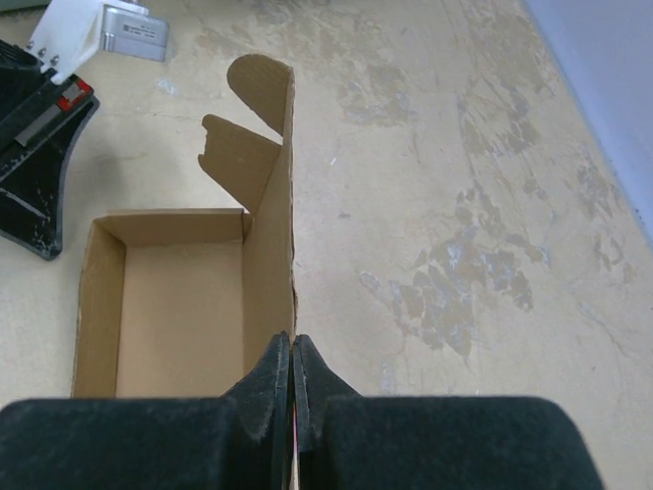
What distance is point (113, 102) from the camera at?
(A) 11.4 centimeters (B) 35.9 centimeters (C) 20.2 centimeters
B
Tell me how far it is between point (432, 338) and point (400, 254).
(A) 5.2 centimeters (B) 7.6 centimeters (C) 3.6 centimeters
B
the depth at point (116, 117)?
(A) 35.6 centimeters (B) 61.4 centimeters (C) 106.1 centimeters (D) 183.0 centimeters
A
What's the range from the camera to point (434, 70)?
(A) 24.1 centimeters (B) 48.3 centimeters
B
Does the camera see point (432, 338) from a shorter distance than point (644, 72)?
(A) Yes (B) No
A
